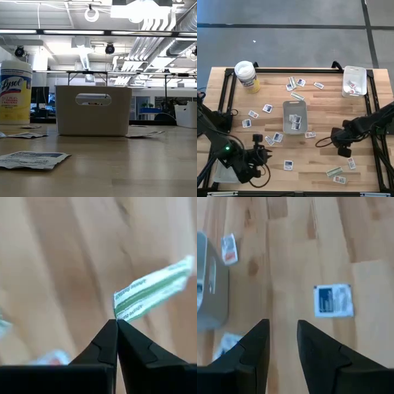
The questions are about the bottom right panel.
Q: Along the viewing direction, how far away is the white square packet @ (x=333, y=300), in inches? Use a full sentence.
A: The white square packet @ (x=333, y=300) appears at a camera distance of 11.0 in.
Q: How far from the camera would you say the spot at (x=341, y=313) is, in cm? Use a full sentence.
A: Along the camera's viewing axis, the spot at (x=341, y=313) is 27.1 cm out.
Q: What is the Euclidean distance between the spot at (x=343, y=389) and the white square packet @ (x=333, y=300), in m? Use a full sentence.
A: Between the spot at (x=343, y=389) and the white square packet @ (x=333, y=300), the distance is 0.225 m.
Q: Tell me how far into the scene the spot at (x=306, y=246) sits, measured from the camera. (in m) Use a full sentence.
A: From the lens, the spot at (x=306, y=246) is about 0.324 m away.
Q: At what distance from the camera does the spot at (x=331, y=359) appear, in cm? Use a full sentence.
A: The estimated depth of the spot at (x=331, y=359) from the camera is 6.6 cm.
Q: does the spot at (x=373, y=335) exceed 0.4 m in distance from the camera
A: No.
